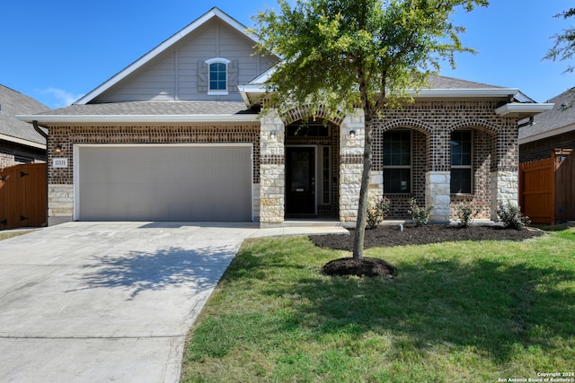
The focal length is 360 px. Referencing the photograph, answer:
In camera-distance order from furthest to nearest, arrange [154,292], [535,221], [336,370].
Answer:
[535,221] → [154,292] → [336,370]

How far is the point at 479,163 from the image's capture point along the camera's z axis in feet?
36.3

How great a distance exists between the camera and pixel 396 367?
111 inches

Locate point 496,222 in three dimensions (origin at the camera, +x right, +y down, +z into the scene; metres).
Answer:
(5.81, 0.88, 10.08)

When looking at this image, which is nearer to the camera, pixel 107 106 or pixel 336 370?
pixel 336 370

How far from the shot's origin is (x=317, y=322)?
11.9 feet

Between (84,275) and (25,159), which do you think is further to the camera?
(25,159)

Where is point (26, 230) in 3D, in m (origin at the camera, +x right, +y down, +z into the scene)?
(-7.58, 1.15, 10.52)

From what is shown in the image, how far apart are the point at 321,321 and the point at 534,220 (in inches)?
429

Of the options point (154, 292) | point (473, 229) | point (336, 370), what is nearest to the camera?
point (336, 370)

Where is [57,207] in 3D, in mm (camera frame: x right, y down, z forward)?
(-7214, 506, 11336)

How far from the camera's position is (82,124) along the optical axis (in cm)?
1115

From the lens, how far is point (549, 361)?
290 centimetres

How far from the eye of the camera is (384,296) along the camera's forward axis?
14.2 feet

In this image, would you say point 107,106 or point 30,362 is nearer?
point 30,362

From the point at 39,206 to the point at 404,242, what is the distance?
38.3ft

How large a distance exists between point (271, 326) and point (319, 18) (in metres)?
4.15

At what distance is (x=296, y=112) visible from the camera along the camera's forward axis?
9789 millimetres

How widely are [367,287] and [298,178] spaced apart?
794cm

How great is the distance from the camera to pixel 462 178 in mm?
11219

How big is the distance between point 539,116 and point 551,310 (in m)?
15.9

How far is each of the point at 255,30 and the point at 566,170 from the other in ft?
33.3

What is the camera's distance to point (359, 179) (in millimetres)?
9766
